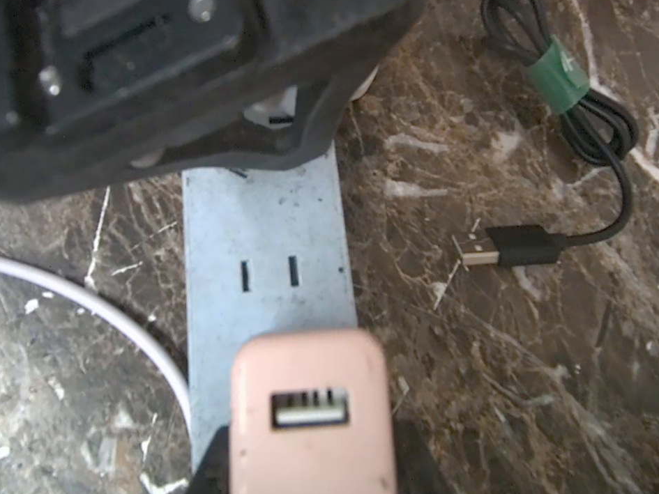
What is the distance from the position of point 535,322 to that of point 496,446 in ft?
0.131

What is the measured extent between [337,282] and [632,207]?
117mm

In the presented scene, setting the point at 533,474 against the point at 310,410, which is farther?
the point at 533,474

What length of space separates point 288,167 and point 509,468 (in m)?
0.116

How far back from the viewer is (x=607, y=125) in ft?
0.573

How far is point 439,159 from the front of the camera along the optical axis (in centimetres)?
17.1

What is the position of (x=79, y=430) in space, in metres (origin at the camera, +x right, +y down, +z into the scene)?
(-0.073, 0.049, 0.142)

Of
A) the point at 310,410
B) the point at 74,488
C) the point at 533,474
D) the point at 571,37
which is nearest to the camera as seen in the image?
the point at 310,410

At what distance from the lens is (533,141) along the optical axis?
17.9 cm

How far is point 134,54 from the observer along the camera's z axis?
5.3cm

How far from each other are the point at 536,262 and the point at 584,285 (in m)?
0.028

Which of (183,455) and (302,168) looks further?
(183,455)

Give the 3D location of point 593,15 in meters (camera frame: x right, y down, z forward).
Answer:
(0.112, -0.092, 0.191)

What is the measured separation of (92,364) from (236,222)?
0.065m

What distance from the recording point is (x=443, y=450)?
159 mm

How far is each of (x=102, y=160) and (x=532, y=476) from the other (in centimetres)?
15.9

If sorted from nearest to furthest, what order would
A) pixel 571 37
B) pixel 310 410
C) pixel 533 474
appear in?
pixel 310 410, pixel 533 474, pixel 571 37

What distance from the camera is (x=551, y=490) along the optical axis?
0.535 feet

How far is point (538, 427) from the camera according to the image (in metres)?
0.165

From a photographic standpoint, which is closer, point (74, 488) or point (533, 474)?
point (74, 488)

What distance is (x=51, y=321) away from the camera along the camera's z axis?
0.144m

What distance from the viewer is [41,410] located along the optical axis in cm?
14.1

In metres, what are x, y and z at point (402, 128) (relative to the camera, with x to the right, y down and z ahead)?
(0.027, -0.042, 0.170)
